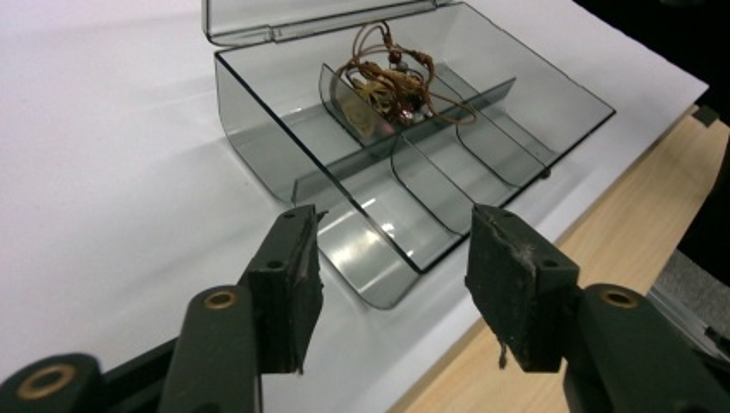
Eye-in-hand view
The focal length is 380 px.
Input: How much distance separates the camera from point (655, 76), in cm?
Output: 39cm.
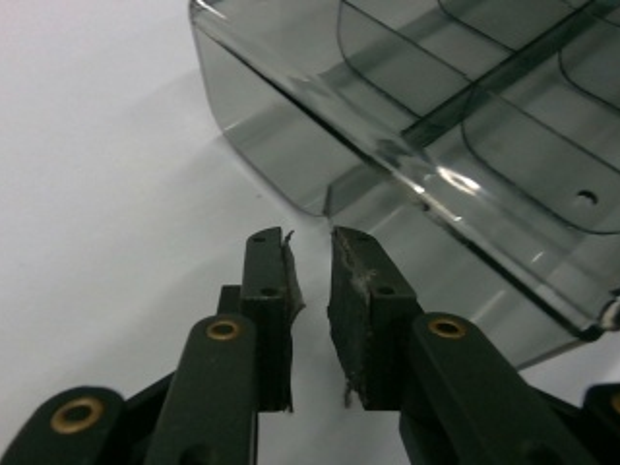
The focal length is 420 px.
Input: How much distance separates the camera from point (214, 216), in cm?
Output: 14cm.
